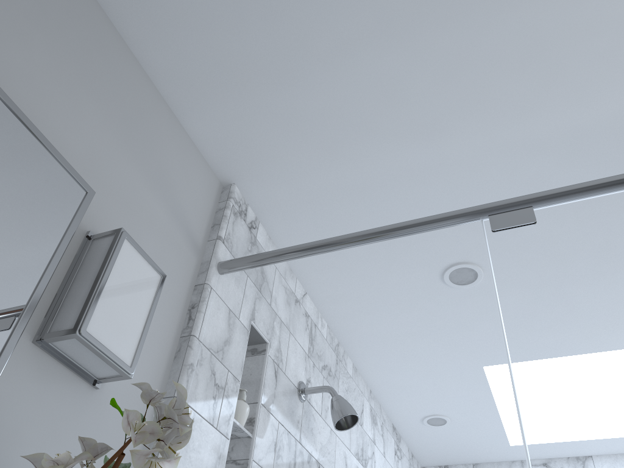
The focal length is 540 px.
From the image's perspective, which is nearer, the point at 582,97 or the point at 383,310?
the point at 582,97

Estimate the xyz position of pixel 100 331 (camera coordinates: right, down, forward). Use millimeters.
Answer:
(-380, 175, 973)

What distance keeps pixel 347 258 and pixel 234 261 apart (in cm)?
459

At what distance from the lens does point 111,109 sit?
50.3 inches

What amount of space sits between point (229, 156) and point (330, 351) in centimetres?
442

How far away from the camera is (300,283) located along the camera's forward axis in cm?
614

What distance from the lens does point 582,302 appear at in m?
5.04

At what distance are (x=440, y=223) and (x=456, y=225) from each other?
13.4 feet

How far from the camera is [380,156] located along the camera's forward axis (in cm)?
159

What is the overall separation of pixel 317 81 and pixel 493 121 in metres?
0.49

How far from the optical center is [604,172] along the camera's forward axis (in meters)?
1.57

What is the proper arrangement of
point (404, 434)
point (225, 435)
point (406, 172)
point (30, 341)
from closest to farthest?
point (30, 341) < point (406, 172) < point (225, 435) < point (404, 434)

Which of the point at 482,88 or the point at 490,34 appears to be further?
the point at 482,88

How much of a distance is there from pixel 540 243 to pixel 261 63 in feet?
15.0

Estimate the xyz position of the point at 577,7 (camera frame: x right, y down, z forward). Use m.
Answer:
(0.61, -0.52, 1.24)

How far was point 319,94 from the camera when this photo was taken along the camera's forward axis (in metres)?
1.46

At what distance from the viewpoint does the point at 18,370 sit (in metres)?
0.90

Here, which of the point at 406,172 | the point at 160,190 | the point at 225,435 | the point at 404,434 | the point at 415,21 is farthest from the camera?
the point at 404,434

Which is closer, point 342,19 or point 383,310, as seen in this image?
point 342,19

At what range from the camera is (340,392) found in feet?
18.1

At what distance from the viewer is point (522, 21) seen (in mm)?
1269

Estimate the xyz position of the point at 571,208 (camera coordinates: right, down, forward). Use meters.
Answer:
(2.50, -0.25, 5.20)

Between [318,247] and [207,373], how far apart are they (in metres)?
4.08
